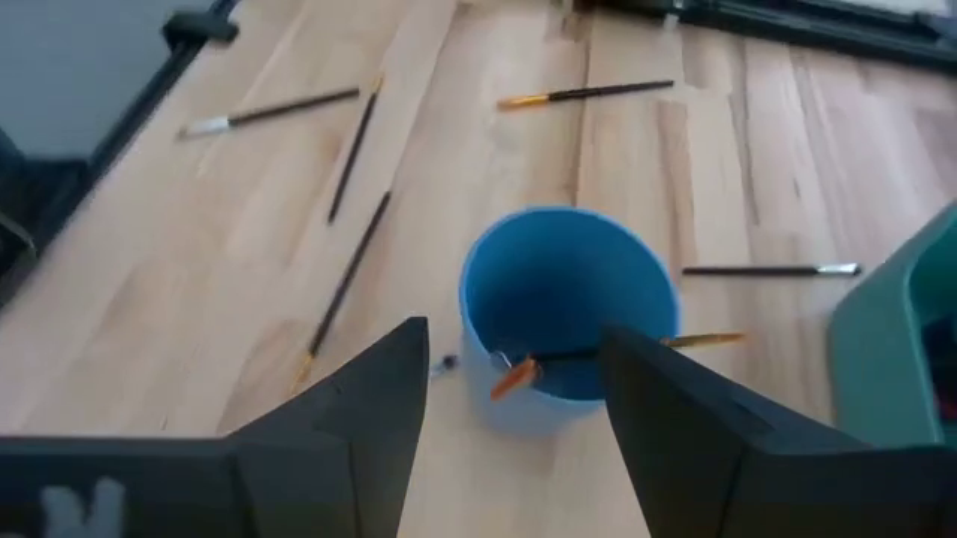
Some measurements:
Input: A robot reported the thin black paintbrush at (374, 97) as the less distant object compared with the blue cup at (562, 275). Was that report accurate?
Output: no
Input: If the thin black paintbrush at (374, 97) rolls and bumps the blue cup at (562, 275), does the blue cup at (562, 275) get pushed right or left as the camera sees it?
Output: right
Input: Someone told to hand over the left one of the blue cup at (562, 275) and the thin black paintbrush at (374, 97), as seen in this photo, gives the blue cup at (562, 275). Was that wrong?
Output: yes
